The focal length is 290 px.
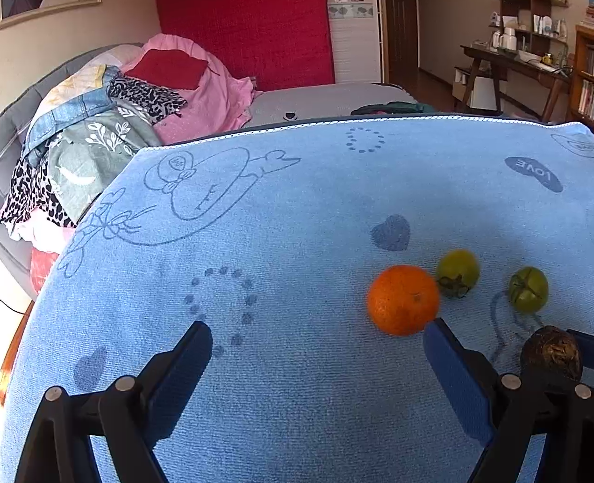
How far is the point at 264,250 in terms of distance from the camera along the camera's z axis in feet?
0.678

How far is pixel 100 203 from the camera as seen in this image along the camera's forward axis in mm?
295

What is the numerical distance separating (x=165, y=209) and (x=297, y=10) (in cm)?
291.1

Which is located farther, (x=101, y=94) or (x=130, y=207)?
(x=101, y=94)

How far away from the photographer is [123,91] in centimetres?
90.3

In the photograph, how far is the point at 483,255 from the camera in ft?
0.583

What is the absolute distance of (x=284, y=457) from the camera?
0.358ft

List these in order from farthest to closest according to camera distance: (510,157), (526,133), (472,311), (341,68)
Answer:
(341,68) > (526,133) > (510,157) > (472,311)

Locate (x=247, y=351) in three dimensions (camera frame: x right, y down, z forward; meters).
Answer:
(-0.028, 0.062, 0.153)

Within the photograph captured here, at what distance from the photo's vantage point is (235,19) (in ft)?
7.294

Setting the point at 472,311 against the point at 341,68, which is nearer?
the point at 472,311

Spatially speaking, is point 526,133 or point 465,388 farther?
point 526,133

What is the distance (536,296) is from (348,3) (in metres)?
3.449

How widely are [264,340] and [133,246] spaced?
6.09 inches

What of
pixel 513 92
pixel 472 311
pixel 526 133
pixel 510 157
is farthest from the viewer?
pixel 513 92

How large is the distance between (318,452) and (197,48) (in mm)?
2160

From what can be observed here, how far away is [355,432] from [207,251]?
0.533 feet

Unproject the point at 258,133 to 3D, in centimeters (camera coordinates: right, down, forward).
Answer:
(-5.5, -15.0, 37.9)

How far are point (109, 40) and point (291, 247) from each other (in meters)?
2.708

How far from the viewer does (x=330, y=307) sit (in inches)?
6.61

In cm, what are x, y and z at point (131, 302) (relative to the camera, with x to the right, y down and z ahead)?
(-12.4, 4.4, 18.5)

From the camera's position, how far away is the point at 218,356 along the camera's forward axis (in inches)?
6.00

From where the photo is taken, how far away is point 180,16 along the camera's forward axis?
2198 mm
